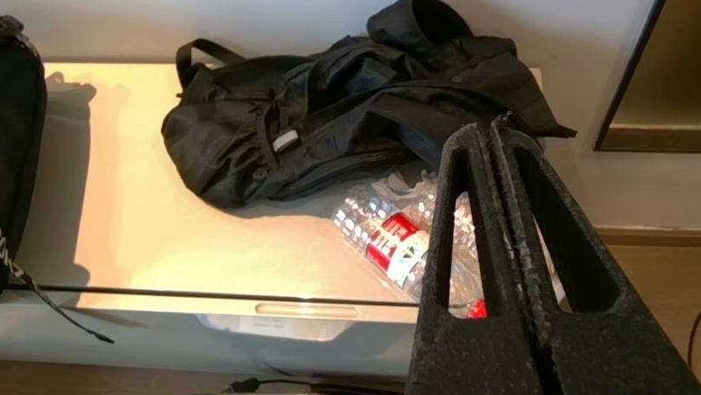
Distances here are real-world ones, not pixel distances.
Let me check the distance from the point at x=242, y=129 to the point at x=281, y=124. 0.046m
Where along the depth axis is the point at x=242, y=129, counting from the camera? 0.681m
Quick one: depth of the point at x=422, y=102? 0.609m
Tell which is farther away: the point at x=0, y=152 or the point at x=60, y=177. the point at x=60, y=177
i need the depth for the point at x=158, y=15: 0.792m
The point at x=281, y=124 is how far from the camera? 0.682m
